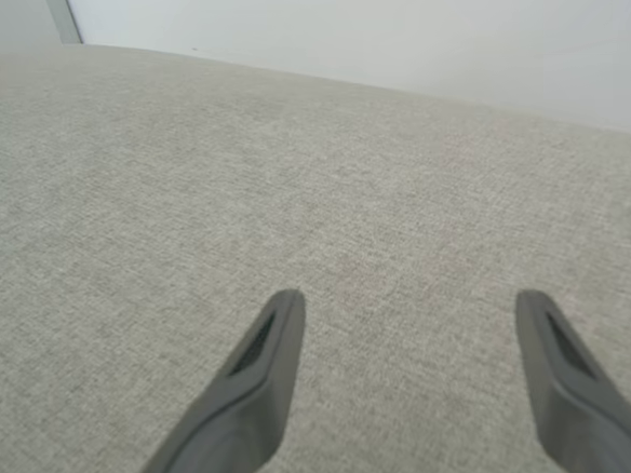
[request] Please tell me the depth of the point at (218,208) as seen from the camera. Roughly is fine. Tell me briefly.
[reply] About 22 centimeters.
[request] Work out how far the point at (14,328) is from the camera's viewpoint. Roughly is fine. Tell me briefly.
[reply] 18 centimeters.
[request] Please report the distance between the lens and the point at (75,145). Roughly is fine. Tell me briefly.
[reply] Around 29 centimeters.
